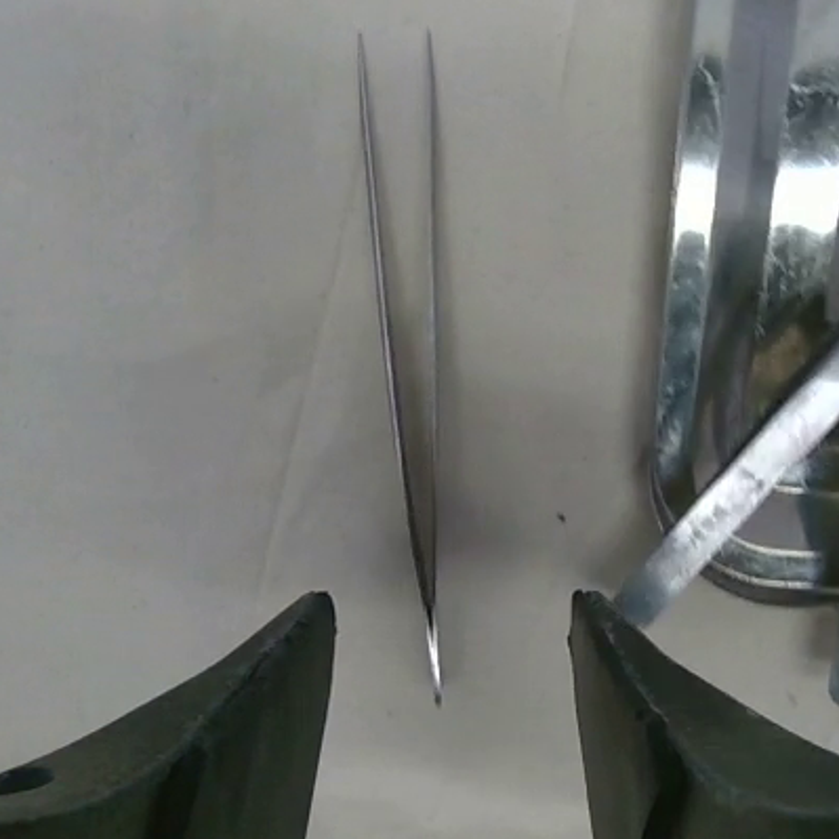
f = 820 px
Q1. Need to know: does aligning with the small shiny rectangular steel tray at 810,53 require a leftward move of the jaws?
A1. no

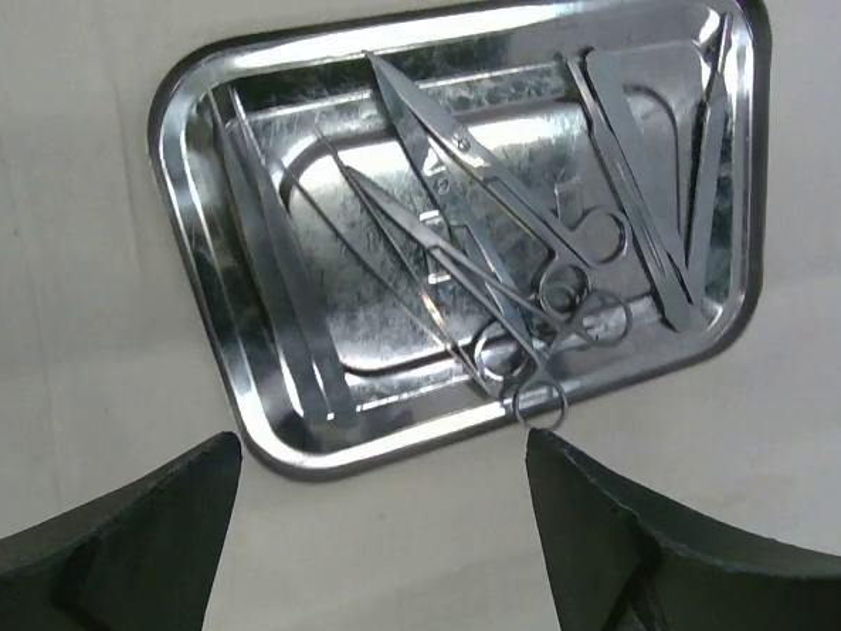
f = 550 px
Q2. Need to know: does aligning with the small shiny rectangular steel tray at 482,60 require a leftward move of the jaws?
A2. no

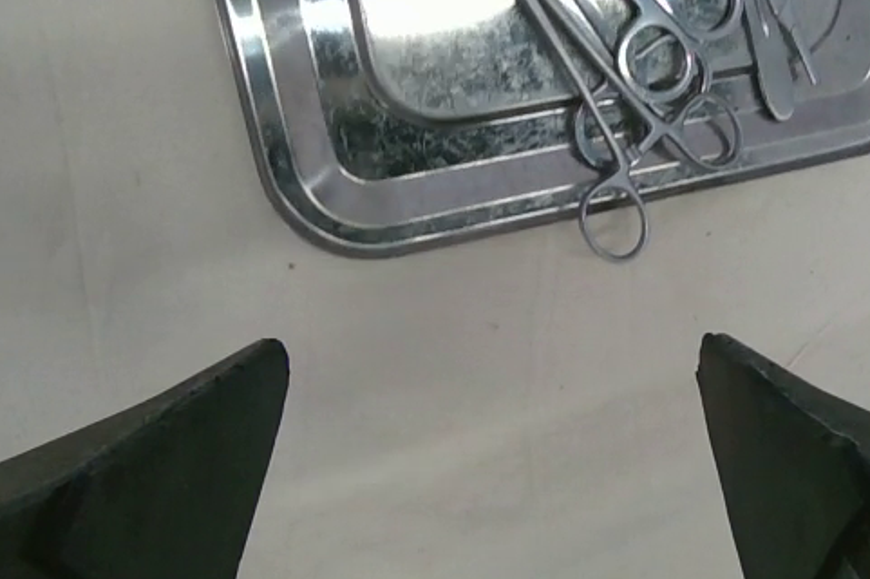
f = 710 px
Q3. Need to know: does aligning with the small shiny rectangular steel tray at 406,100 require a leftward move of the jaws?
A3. yes

